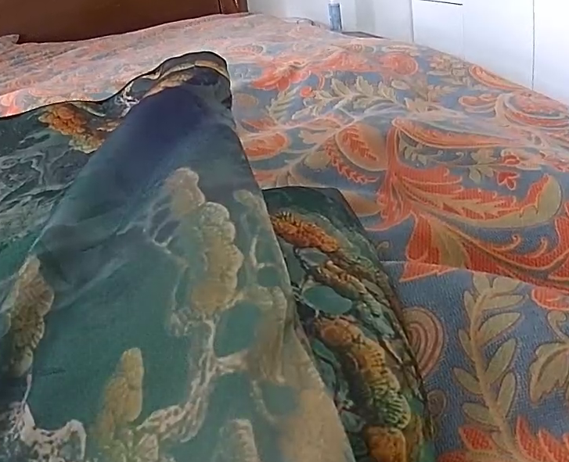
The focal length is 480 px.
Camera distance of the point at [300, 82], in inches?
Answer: 16.6 inches
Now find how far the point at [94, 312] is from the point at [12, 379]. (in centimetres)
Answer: 2.5 centimetres
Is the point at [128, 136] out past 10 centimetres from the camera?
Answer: yep
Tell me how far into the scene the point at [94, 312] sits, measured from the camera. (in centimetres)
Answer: 10.3 centimetres
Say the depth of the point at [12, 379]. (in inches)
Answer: 3.7 inches
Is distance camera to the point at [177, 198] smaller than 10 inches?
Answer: yep
